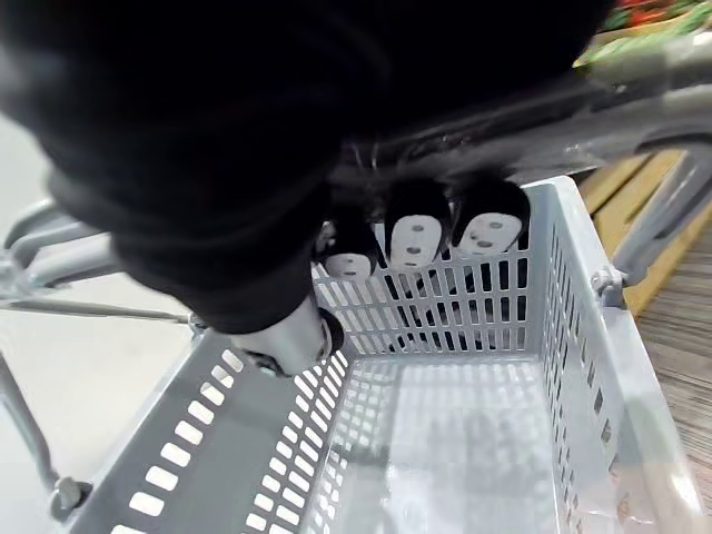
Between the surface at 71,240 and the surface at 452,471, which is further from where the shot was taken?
The surface at 452,471 is farther.

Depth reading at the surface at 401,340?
I'd say 16 inches.

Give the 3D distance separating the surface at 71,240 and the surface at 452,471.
It's about 13 inches.

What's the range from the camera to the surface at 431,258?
Depth: 4 inches.

